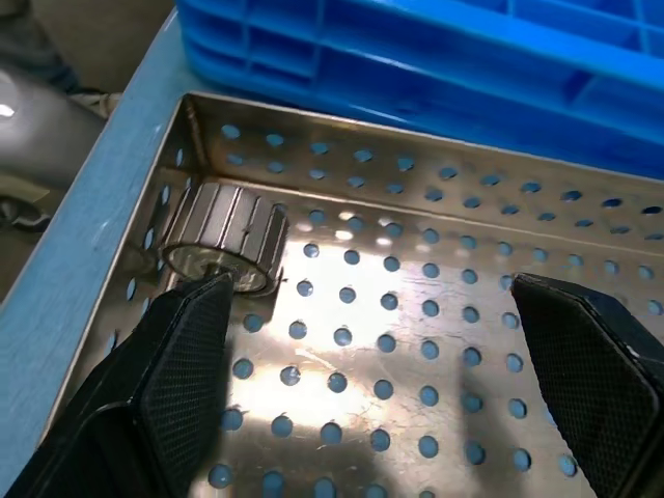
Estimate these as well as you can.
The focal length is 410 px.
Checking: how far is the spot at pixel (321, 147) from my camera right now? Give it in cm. ~13.1 centimetres
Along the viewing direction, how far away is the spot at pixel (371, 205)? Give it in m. ~0.153 metres
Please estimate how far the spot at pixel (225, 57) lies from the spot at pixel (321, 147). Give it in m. ~0.053 metres
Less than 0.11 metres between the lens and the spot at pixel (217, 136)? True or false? false
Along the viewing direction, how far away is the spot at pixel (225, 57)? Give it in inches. ~5.7 inches
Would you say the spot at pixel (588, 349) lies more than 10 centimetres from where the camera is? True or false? false
